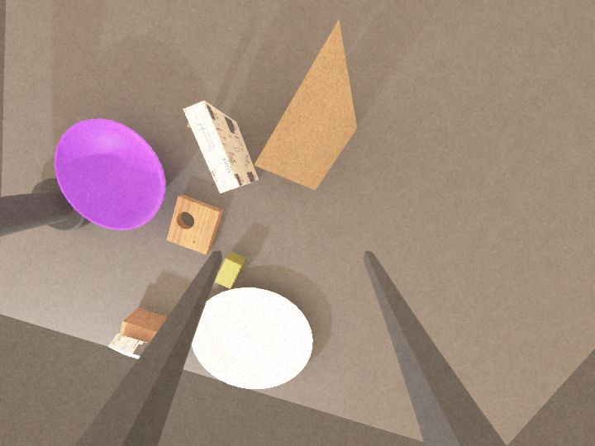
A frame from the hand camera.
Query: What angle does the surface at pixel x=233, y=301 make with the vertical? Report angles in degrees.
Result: 69 deg.
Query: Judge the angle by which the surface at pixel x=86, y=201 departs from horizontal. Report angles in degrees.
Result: 59 deg.
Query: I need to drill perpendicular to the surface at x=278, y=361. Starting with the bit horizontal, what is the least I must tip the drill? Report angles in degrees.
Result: 71 deg.
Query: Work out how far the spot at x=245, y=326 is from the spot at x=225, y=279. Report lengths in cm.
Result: 12.7cm.
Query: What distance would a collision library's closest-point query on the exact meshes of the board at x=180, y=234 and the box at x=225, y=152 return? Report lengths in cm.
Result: 6.1cm.
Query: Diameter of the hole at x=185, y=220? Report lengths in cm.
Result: 3.0cm.
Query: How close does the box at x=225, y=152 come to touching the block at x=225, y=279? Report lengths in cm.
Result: 12.5cm.
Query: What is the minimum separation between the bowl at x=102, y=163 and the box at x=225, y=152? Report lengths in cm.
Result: 9.4cm.
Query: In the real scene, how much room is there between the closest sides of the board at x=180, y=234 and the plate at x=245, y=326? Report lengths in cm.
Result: 7.6cm.
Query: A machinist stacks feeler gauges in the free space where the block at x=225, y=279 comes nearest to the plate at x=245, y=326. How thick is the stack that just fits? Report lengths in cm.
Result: 0.6cm.
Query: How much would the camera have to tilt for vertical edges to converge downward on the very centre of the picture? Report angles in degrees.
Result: 15 deg.
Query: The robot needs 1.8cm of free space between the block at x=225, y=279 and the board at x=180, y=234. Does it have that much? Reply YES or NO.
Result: YES.
